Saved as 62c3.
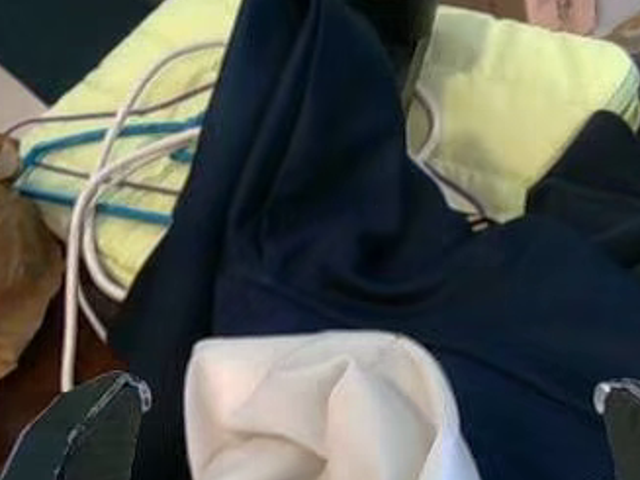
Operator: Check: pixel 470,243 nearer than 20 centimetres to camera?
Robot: No
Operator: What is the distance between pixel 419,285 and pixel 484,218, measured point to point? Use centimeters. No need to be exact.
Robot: 13 centimetres
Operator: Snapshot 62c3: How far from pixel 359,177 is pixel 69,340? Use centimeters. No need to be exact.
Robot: 23 centimetres
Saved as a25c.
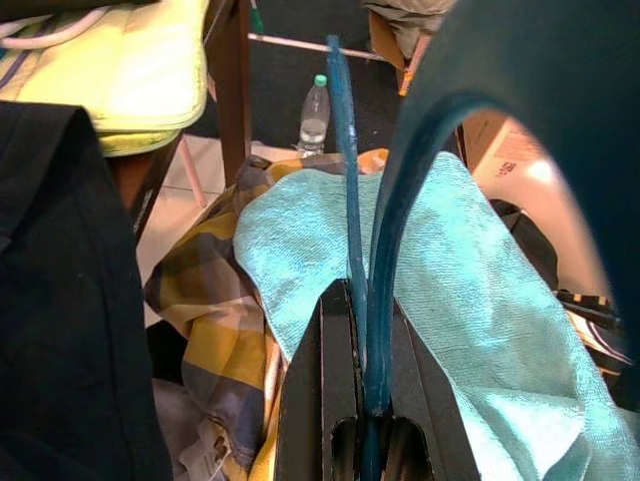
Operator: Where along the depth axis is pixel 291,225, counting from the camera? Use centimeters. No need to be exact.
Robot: 28 centimetres
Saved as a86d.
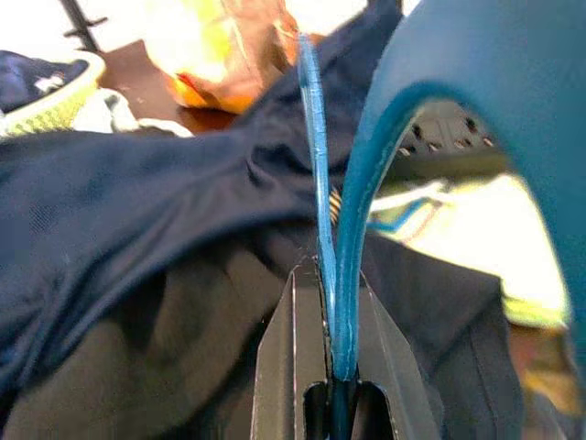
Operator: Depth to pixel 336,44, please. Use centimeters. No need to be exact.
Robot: 23 centimetres
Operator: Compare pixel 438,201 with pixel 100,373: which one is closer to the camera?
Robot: Pixel 100,373
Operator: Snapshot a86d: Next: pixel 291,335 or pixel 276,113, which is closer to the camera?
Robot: Pixel 291,335
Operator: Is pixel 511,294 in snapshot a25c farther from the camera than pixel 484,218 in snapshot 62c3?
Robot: No
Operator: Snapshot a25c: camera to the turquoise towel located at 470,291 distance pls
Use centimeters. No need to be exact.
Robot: 27 centimetres
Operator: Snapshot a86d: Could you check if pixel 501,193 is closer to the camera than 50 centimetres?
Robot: Yes
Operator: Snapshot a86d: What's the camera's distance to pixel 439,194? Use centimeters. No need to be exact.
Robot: 25 centimetres
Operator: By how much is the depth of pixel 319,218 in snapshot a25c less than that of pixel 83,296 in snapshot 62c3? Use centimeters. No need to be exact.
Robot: 21 centimetres
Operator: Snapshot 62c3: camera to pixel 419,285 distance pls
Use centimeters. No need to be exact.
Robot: 30 centimetres
